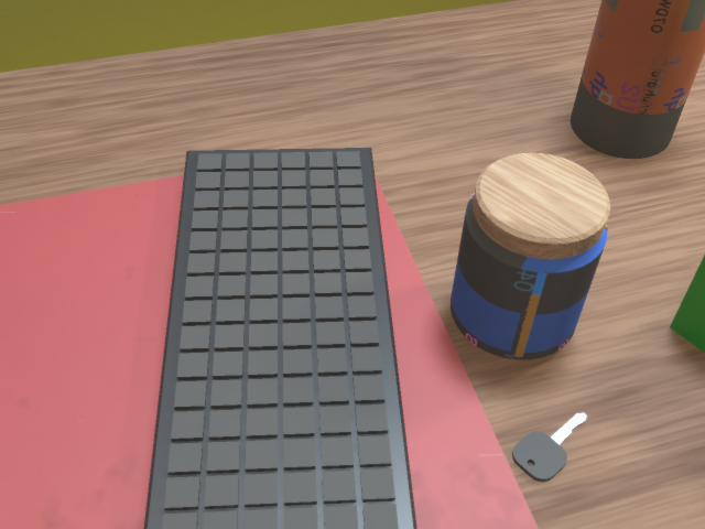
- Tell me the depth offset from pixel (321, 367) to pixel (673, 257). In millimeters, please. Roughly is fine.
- 89 millimeters
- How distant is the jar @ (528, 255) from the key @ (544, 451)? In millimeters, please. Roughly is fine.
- 106 millimeters
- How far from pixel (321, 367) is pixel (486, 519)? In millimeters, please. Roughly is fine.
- 117 millimeters
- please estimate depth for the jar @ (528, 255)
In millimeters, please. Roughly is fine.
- 426 millimeters
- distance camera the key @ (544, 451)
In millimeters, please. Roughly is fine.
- 446 millimeters
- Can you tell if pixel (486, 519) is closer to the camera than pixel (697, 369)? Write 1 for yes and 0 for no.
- 1
